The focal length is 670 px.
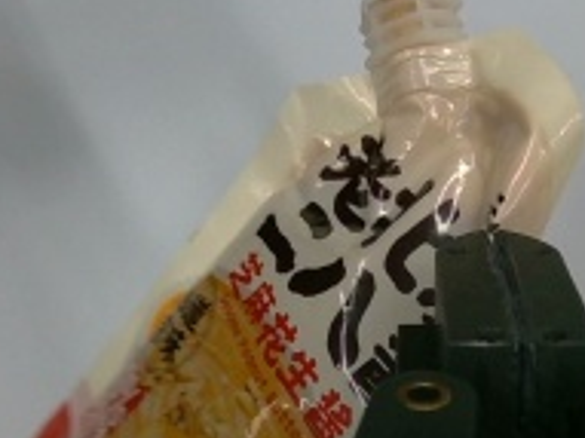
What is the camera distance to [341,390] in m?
0.106

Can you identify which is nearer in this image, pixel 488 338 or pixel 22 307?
pixel 488 338

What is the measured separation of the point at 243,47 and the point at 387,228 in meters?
0.159

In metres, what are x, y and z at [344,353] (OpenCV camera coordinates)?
(0.009, 0.022, 0.109)

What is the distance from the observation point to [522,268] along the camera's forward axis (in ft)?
0.303

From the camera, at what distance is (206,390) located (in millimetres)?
120

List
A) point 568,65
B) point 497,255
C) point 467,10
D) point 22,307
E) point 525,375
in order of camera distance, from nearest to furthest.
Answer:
point 525,375, point 497,255, point 22,307, point 568,65, point 467,10

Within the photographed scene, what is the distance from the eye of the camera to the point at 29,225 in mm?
227

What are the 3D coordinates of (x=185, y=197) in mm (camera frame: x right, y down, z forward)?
(-33, -7, 225)

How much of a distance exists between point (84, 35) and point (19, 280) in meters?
0.102

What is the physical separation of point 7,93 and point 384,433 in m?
0.230

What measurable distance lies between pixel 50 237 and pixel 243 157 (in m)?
0.063

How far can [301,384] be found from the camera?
10.9 centimetres

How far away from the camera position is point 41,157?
0.789ft

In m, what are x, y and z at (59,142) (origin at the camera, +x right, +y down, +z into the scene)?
(-0.075, -0.025, 0.243)

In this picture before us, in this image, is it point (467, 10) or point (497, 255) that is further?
point (467, 10)

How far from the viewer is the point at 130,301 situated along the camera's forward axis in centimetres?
20.7

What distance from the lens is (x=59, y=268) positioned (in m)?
0.217

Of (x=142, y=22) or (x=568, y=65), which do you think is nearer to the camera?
(x=568, y=65)

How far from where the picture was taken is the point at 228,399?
116 millimetres

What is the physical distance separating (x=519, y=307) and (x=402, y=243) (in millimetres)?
34

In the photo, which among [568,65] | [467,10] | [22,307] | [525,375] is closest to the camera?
[525,375]
